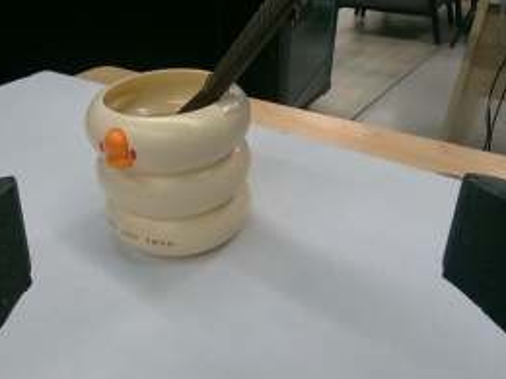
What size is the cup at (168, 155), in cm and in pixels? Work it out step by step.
Physical span: about 12.6 cm
Edges: (168, 70), (168, 255)
Span in pixels = 255 - 70 = 185 px
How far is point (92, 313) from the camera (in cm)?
24.8
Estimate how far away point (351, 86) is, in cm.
235.0
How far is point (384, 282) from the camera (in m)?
0.255
